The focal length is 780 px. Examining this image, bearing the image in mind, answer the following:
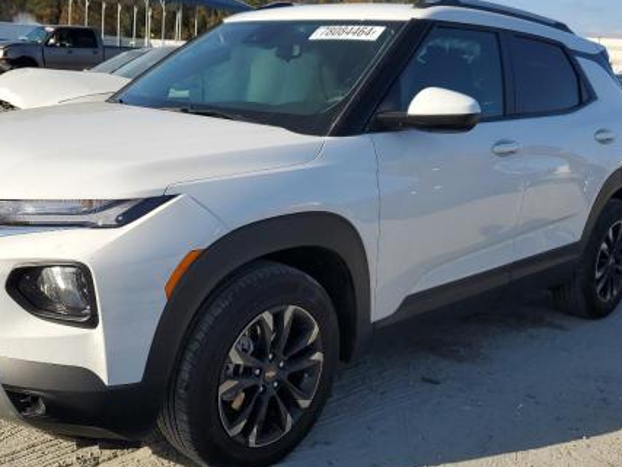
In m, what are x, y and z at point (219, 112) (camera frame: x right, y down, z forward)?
(-0.41, -0.53, 3.41)

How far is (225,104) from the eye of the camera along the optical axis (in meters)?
3.53

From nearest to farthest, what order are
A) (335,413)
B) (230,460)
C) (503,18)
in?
1. (230,460)
2. (335,413)
3. (503,18)

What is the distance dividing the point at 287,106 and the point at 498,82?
132 centimetres

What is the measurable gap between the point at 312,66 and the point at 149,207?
4.52 feet

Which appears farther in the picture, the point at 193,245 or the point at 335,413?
the point at 335,413

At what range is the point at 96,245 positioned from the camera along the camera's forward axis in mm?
2355

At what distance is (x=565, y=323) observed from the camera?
518 cm

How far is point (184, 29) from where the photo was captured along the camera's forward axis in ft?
152

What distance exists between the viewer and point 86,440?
2.62 meters

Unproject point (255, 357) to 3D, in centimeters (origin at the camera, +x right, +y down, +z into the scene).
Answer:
(-21, 47, 291)

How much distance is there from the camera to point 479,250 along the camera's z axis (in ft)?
12.8

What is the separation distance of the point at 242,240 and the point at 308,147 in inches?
20.8

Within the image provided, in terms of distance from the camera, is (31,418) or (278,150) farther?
(278,150)

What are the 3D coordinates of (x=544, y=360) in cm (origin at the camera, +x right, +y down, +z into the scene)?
(133, 72, 451)

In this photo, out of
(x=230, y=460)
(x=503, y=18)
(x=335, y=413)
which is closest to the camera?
(x=230, y=460)

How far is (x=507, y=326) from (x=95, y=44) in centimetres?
1979

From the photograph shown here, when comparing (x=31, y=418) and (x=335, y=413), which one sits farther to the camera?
(x=335, y=413)

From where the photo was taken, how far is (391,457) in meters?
3.26

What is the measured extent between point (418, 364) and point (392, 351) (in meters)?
0.21

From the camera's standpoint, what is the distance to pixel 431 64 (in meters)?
3.66

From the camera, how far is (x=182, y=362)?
2.65 metres

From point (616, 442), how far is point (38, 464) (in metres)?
2.52
